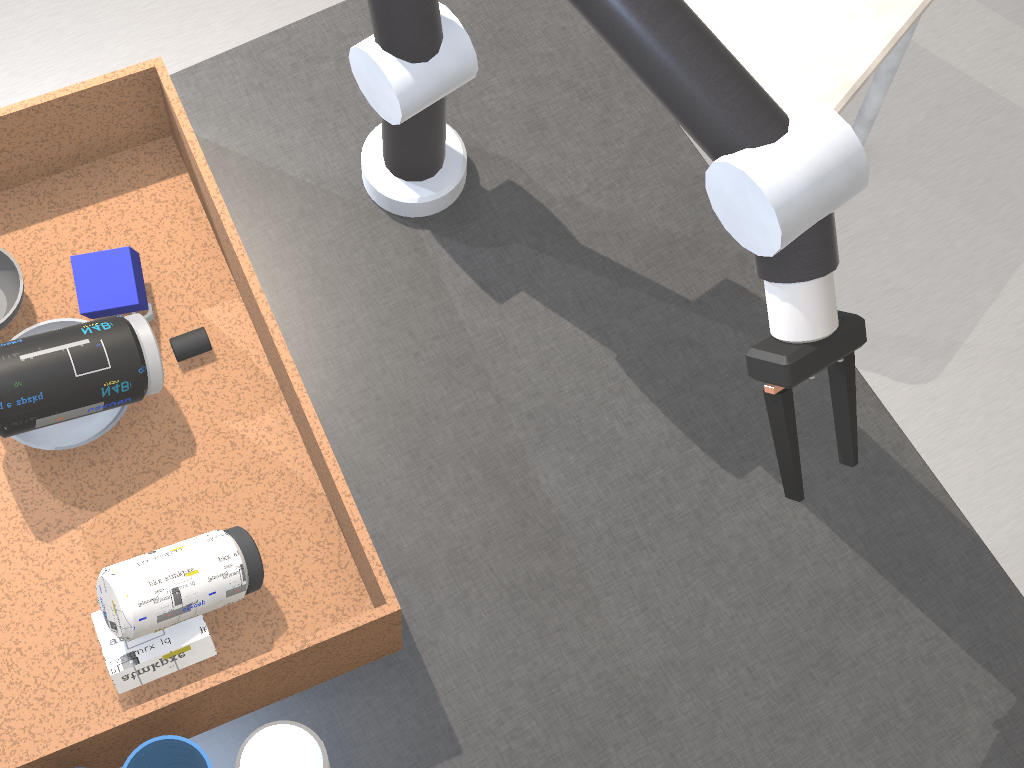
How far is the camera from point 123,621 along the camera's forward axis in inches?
53.27

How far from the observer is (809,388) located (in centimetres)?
158.6

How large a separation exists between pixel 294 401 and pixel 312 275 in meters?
0.19

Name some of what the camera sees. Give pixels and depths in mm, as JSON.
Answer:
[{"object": "block", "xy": [109, 282], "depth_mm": 1515}]

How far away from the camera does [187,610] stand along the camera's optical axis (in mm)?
1383

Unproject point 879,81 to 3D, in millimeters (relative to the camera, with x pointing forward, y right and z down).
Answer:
(2351, 530, -436)

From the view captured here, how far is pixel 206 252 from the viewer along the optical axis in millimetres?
1613

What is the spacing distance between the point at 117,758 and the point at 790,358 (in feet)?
2.15

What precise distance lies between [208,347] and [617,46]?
22.05 inches

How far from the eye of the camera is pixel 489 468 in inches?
60.38

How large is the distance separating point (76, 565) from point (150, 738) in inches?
7.59

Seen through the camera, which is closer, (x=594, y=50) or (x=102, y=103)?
(x=102, y=103)

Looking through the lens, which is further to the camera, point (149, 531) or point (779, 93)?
point (779, 93)

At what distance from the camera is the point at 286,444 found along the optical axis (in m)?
1.53

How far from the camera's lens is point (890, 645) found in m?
1.48

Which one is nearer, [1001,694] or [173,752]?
[173,752]

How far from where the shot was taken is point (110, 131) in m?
1.62

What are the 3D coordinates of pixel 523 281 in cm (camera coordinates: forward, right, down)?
(162.0, 1.1, -10.2)
